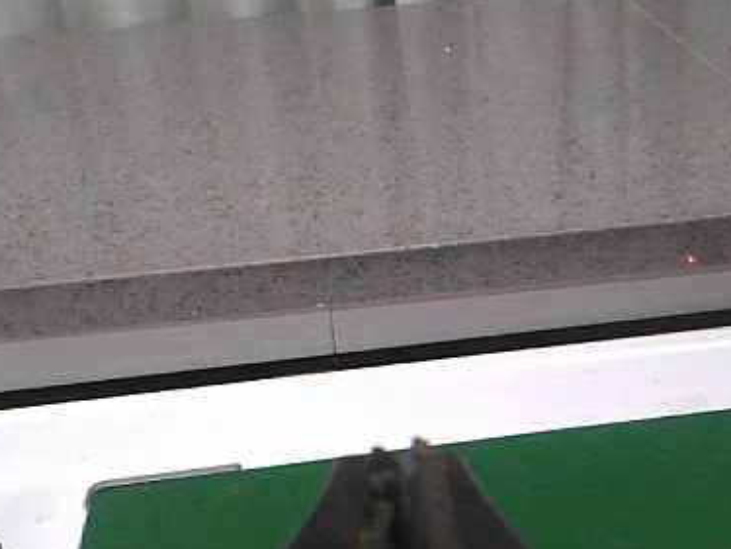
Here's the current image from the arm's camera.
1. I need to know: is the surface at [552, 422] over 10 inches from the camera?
yes
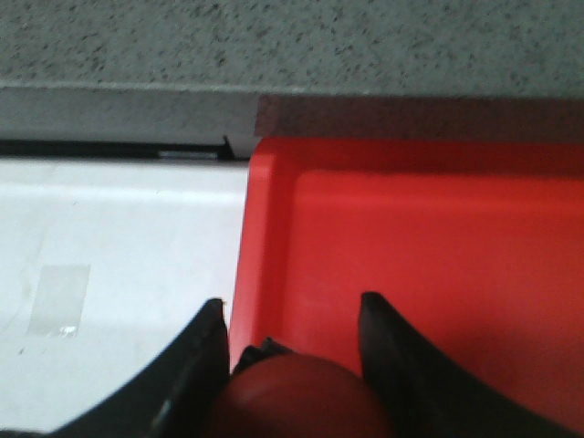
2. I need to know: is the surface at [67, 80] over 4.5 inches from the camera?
yes
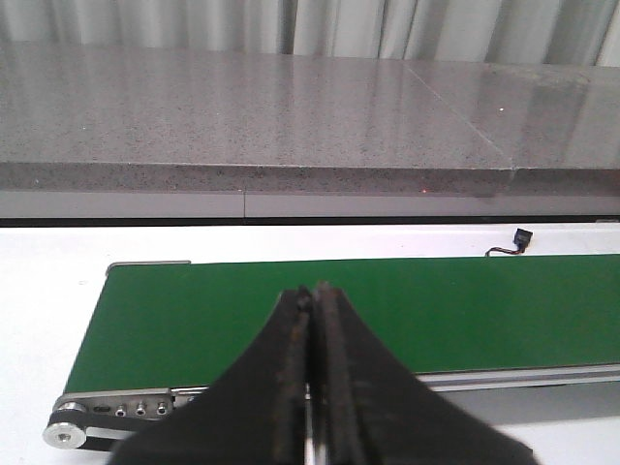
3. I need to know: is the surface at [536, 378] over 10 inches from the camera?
yes
